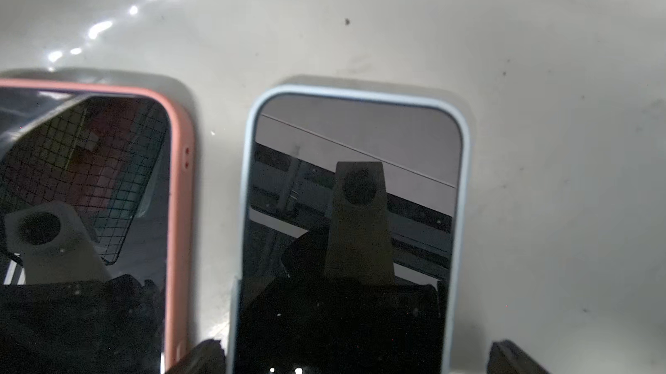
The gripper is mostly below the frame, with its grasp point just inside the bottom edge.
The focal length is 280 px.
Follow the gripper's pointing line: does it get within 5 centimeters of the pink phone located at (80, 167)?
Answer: no
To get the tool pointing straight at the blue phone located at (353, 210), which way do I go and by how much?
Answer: left by 0.4 centimeters, up by 4.0 centimeters
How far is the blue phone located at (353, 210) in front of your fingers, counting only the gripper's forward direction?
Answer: 2.4 centimeters
